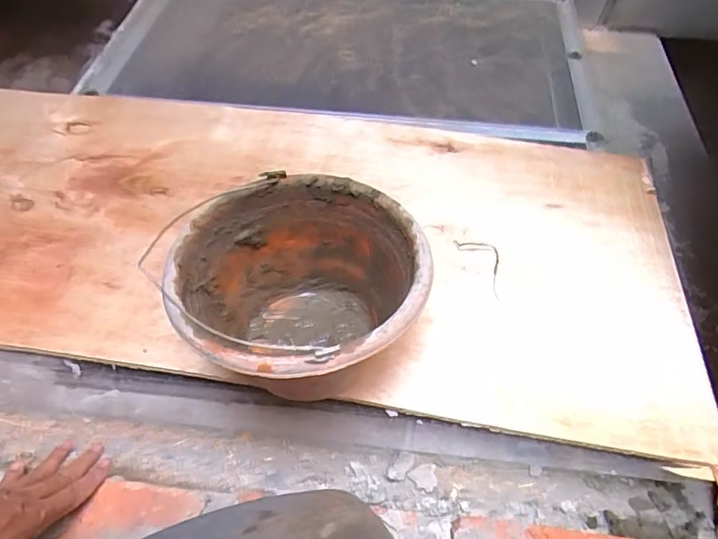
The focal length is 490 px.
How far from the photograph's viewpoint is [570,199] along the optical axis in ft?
2.560

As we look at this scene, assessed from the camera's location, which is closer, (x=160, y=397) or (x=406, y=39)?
(x=160, y=397)

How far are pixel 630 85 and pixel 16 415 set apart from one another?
1.268 meters

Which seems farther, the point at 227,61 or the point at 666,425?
the point at 227,61

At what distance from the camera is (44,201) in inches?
29.07

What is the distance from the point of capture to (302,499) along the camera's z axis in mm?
404

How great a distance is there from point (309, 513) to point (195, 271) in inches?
10.34

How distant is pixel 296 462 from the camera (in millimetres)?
613

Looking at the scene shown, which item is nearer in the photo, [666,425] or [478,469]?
[666,425]

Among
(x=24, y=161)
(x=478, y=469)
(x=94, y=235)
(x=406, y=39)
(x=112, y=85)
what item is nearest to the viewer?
(x=478, y=469)

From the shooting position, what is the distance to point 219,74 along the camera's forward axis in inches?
38.95

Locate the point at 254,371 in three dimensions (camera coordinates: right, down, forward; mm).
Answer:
(-88, 86, 415)

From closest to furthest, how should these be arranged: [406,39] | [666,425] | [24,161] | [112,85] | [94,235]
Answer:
1. [666,425]
2. [94,235]
3. [24,161]
4. [112,85]
5. [406,39]

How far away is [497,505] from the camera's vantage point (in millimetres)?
592

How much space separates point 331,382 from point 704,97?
1.412 m

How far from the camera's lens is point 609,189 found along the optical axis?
2.599ft

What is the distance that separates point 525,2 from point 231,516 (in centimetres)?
128.2

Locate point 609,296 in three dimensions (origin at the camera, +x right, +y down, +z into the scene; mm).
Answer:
(336, 37, 663)

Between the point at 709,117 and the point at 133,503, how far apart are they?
162.4 centimetres

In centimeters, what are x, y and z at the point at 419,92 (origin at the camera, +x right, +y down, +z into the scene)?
(11.5, -33.6, 93.9)

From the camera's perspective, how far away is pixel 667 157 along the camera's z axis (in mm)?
984

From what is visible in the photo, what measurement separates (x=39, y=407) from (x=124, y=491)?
0.610 feet

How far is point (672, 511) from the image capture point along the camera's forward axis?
59.6cm
